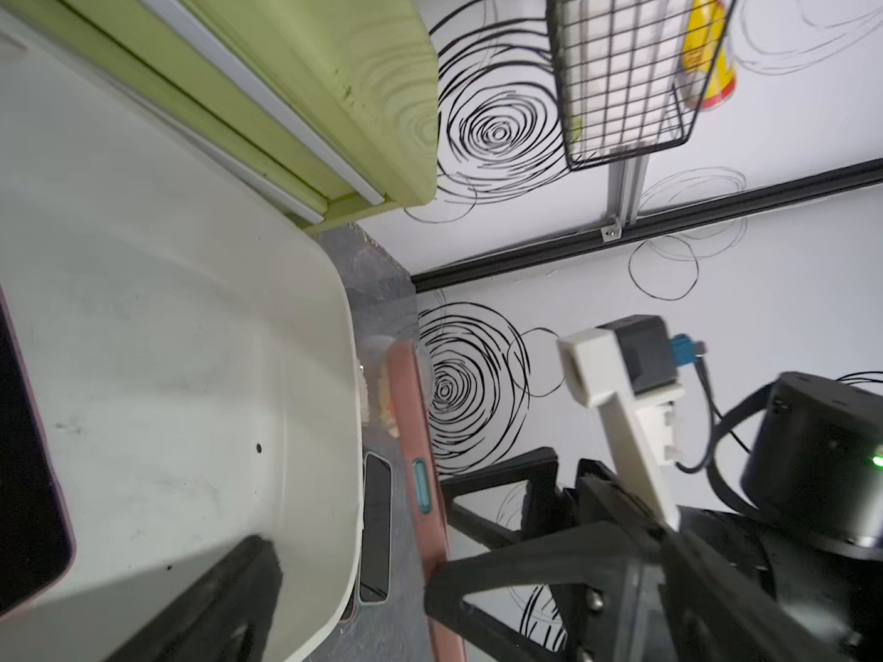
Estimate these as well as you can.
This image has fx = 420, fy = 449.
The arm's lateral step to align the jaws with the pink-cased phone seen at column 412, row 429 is 2 cm to the left.
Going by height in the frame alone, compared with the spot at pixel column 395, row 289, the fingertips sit lower.
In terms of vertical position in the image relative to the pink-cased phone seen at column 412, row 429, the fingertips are further down.
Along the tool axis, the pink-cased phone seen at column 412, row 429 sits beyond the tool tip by 7 cm.
